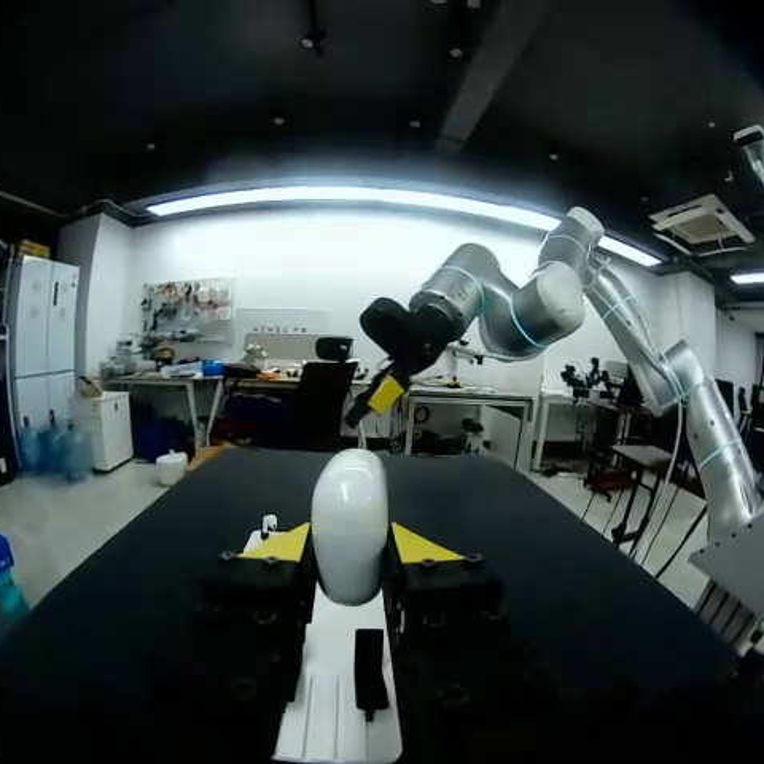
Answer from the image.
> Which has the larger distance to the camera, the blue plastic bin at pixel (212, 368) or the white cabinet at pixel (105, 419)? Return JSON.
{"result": "blue plastic bin"}
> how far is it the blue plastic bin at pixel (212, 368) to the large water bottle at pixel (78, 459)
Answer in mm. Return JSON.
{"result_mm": 1437}
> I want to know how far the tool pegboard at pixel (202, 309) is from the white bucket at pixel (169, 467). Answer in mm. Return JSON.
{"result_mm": 1719}
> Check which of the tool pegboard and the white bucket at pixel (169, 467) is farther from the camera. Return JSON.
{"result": "tool pegboard"}
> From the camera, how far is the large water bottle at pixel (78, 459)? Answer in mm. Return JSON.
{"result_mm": 1915}
